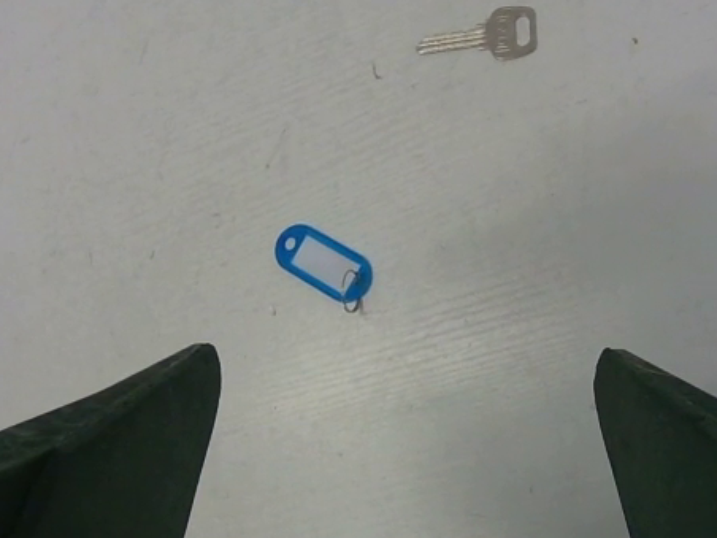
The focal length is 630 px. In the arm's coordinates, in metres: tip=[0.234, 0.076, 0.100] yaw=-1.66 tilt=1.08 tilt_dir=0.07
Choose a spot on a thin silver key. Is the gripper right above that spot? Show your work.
Thin silver key: pixel (502, 35)
Going straight down, the gripper lands at: (482, 379)
Offset right in the picture ≈ 0.011 m
Offset up in the picture ≈ 0.148 m
Picture right, in the arm's axes = (cos(yaw), sin(yaw)) = (cos(-1.66), sin(-1.66)) = (-0.089, -0.996)
Picture up, in the arm's axes = (-sin(yaw), cos(yaw)) = (0.996, -0.089)
Move = offset right * picture right + offset up * picture up = 0.011 * (-0.089, -0.996) + 0.148 * (0.996, -0.089) = (0.146, -0.024) m
Target = tip + move = (0.234, 0.076) + (0.146, -0.024) = (0.380, 0.052) m
Distance to move = sqrt(0.146^2 + (-0.024)^2) = 0.148 m
Lined up (within 0.02 m)? 0.148 >= 0.02, so no
